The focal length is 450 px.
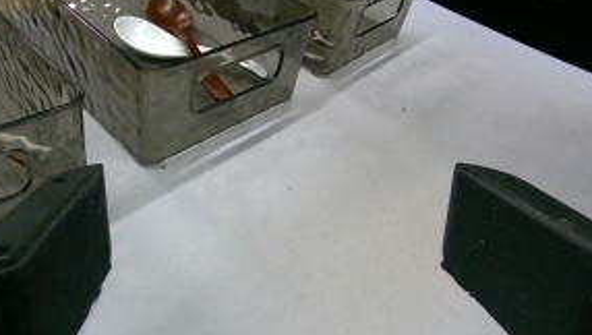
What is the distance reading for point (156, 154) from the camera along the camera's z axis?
28.3 centimetres

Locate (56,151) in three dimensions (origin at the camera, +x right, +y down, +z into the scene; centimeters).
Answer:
(-12.2, -0.8, 21.6)

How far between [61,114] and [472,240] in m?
0.19

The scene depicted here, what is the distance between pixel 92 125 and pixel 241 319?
0.17m

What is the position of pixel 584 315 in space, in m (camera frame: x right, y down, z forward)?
(0.041, 0.021, 0.069)

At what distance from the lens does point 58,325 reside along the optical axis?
0.237ft

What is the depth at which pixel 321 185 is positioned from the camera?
12.36 inches

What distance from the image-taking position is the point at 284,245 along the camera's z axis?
0.27 meters

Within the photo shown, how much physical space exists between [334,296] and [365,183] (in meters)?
0.10

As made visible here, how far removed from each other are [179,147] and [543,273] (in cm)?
25.4

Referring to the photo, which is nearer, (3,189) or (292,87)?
(3,189)

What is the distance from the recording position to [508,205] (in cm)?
8.1

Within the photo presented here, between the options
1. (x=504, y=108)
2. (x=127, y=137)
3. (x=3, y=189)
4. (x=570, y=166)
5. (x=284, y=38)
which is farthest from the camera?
(x=504, y=108)

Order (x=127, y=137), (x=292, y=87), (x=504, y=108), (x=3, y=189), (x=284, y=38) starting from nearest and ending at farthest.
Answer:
1. (x=3, y=189)
2. (x=127, y=137)
3. (x=284, y=38)
4. (x=292, y=87)
5. (x=504, y=108)

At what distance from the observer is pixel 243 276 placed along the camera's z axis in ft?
0.81

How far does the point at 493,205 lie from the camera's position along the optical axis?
3.33 inches

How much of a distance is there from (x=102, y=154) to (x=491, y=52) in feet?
1.44

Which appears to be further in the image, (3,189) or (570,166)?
(570,166)

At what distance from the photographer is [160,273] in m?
0.24

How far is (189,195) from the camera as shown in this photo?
28.0 centimetres

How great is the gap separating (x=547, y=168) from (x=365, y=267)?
0.681 ft

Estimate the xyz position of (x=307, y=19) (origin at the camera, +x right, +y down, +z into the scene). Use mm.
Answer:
(7, -105, 320)

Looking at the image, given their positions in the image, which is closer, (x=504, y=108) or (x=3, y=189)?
(x=3, y=189)
